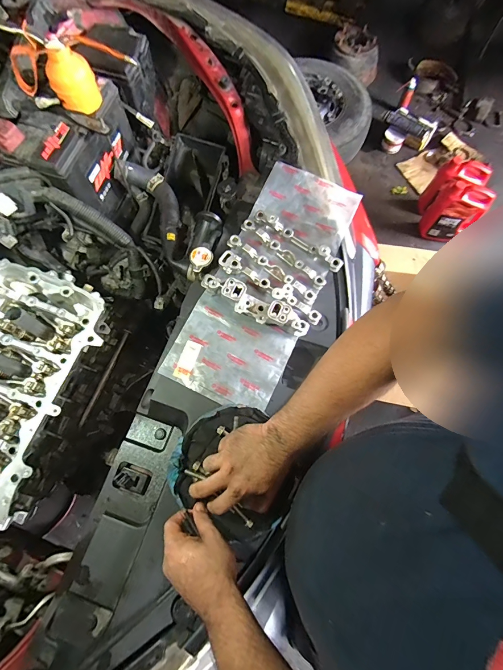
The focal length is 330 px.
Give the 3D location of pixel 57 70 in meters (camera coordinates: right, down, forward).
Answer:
(-0.327, -0.445, 0.552)

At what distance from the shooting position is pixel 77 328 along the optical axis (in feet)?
2.140

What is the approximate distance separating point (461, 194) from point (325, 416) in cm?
160.6

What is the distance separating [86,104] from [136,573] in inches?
30.72

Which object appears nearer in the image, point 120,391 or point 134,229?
point 134,229

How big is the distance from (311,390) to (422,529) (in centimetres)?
18.8

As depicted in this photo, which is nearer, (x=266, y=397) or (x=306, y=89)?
(x=266, y=397)

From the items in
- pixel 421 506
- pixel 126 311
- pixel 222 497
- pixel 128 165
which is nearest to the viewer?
pixel 421 506

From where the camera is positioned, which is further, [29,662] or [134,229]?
[134,229]

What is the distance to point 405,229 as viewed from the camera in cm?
179.7

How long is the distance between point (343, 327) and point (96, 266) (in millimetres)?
671

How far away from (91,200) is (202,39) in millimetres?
433

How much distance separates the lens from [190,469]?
0.481 metres

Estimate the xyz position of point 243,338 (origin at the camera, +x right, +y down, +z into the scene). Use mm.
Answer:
(-13, 6, 564)

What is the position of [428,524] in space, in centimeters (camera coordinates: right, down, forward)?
(13.1, 14.0, 24.2)

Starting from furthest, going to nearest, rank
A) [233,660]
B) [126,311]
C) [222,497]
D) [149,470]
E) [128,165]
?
[126,311]
[128,165]
[149,470]
[222,497]
[233,660]

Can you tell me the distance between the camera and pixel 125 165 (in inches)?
27.84

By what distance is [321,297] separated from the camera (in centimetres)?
61.2

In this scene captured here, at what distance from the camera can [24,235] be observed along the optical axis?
0.763 m

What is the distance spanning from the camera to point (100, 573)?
0.472 meters

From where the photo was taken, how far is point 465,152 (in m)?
1.970

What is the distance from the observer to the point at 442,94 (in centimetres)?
217.2

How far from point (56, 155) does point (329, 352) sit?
589 mm
